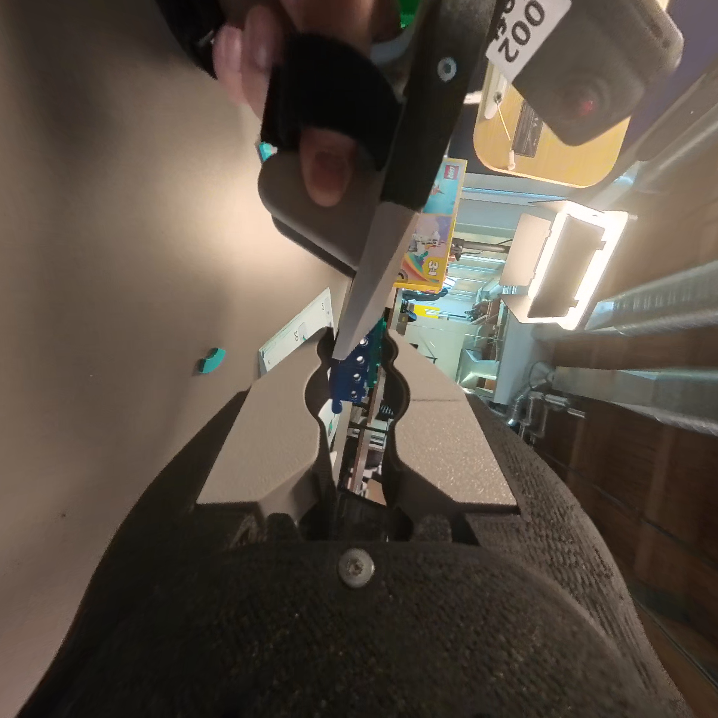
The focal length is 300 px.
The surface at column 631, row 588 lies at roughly 262.0 cm from the camera.
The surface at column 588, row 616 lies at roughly 4.7 cm from the camera.
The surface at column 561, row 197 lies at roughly 435.7 cm from the camera.
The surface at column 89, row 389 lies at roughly 11.2 cm from the camera.
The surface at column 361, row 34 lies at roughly 9.4 cm from the camera.
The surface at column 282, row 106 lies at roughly 9.5 cm from the camera.
